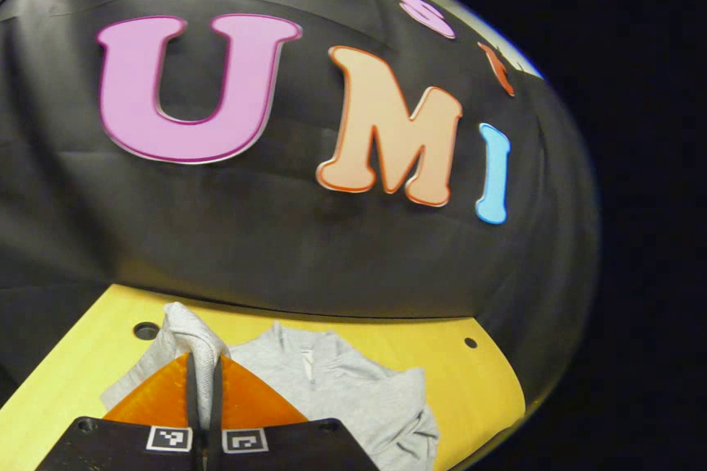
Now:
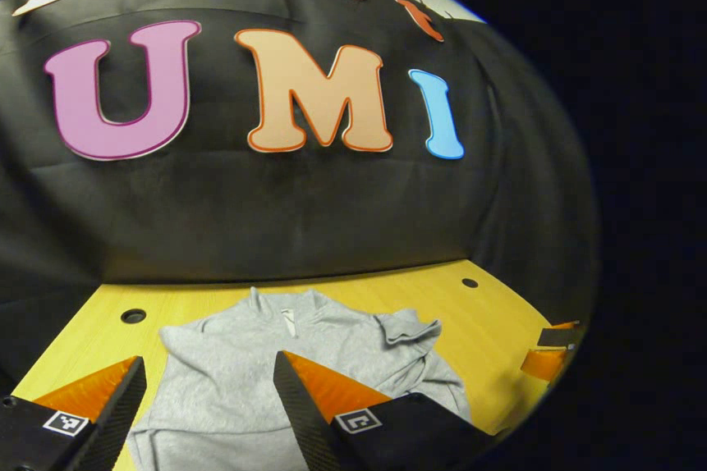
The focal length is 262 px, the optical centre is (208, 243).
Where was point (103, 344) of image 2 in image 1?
[113, 357]
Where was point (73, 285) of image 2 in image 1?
[82, 280]
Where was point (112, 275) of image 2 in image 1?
[125, 277]
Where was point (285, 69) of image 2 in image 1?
[373, 100]
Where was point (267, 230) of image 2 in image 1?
[304, 264]
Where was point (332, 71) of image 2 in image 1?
[417, 113]
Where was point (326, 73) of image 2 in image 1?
[410, 114]
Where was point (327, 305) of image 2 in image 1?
[347, 353]
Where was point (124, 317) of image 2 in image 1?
[136, 330]
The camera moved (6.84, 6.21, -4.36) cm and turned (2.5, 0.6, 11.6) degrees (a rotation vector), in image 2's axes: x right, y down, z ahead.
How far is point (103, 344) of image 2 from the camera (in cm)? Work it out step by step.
Same point in image 1: (113, 357)
Lens distortion: too large to triangulate
Depth by eye ≈ 41.3 cm
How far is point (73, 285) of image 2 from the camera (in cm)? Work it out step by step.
Same point in image 1: (82, 280)
Lens distortion: too large to triangulate
Depth by eye ≈ 58.3 cm
